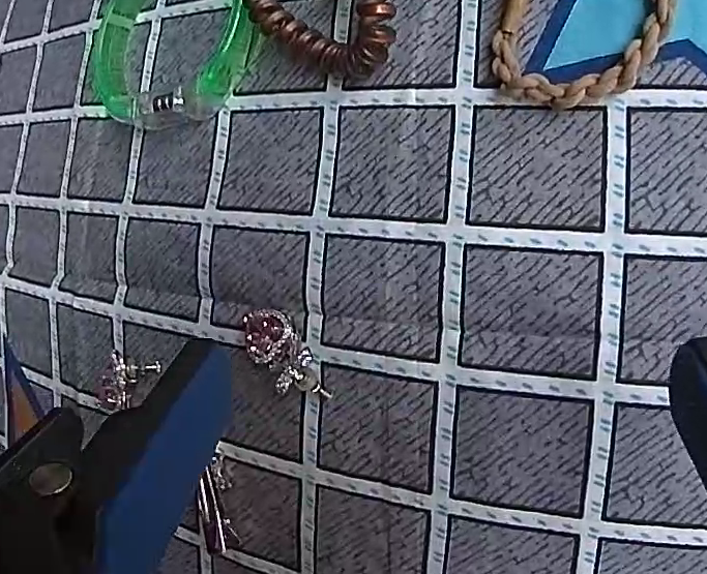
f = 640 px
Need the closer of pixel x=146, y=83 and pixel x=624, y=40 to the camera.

pixel x=624, y=40

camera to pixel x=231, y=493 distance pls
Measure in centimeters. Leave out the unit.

20.8

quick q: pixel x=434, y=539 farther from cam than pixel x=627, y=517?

yep

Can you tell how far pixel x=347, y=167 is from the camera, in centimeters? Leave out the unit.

18.9

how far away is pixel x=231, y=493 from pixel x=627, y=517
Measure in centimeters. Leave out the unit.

12.6

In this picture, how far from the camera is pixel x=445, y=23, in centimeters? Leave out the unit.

17.4

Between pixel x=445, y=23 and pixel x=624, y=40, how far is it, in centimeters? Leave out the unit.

5.3

